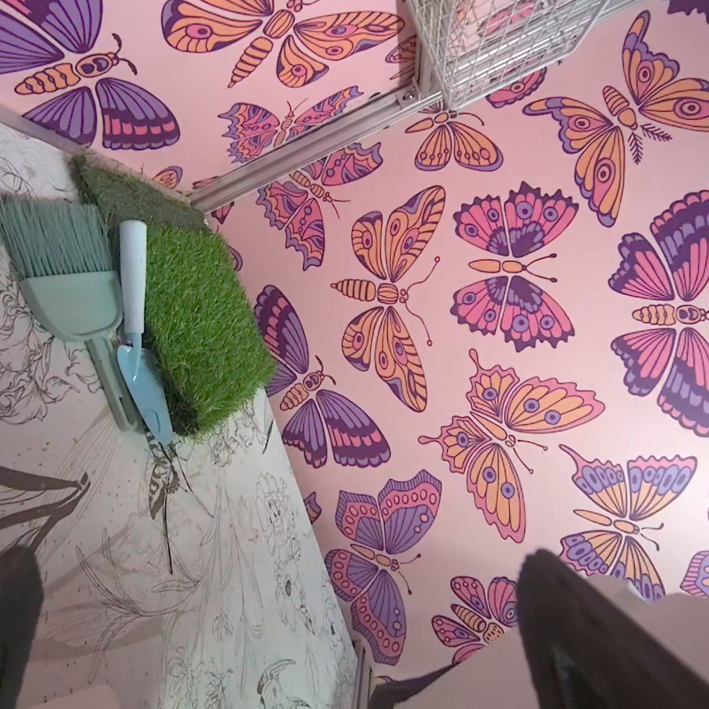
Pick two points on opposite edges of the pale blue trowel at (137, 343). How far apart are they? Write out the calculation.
Actual size ≈ 18.5 cm
Endpoints: (122, 222), (149, 431)
Size in the image = sqrt((149 - 122)^2 + (431 - 222)^2) = 211 px
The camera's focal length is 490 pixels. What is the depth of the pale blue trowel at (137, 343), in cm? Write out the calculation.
Distance from the camera = focal length * actual size / size in the image = 490 * 18.5 / 211 = 43.0 cm
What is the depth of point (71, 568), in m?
0.311
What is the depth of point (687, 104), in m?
0.686
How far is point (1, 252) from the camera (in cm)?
35.0
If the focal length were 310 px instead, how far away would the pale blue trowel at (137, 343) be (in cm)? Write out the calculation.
Distance from the camera = focal length * actual size / size in the image = 310 * 18.5 / 211 = 27.2 cm
